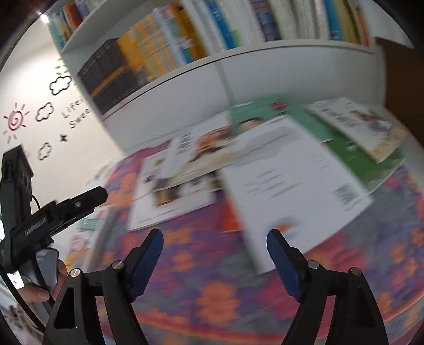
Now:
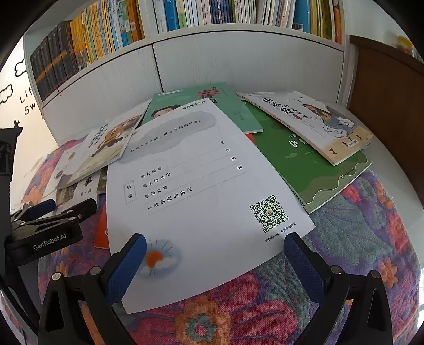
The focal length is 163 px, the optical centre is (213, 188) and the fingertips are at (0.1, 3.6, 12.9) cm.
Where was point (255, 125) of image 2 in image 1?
[324, 135]
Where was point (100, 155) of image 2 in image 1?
[204, 161]
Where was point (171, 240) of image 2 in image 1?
[294, 215]
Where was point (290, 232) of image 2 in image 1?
[358, 206]
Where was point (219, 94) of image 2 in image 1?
[288, 107]
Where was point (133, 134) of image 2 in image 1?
[233, 143]
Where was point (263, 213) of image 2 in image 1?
[342, 195]
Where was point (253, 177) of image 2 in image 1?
[332, 173]
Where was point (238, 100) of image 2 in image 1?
[303, 111]
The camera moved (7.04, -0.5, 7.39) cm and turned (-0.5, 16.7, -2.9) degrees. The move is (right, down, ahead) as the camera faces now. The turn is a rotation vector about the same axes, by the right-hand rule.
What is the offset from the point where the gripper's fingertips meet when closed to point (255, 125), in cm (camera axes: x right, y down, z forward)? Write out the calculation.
Match in image 1: (324, 135)
Lens distortion: too large to triangulate
Depth by eye ≈ 19.0 cm
Right of the camera ≈ 5.2 cm
Down from the camera ≈ -7.8 cm
Offset = (right, down, depth) − fingertips = (5.2, -7.8, 19.0) − (0.1, 3.6, 12.9) = (5.1, -11.4, 6.1) cm
Is that point where the fingertips would close? no
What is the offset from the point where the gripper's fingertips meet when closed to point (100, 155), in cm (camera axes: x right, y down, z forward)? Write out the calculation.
Match in image 1: (204, 161)
Lens distortion: too large to triangulate
Depth by eye ≈ 19.5 cm
Right of the camera ≈ -16.8 cm
Down from the camera ≈ -4.8 cm
Offset = (right, down, depth) − fingertips = (-16.8, -4.8, 19.5) − (0.1, 3.6, 12.9) = (-16.9, -8.4, 6.6) cm
Is that point where the fingertips would close? no
